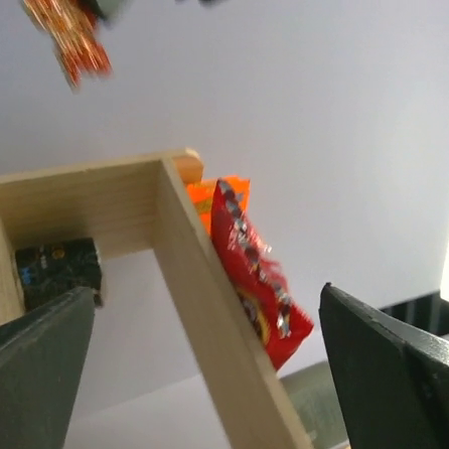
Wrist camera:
### How far must the arm move sideways so the gripper is aligned with the orange-red leaf-shaped brooch at <70, 25> in inches? Round it. Count left as positive.
2

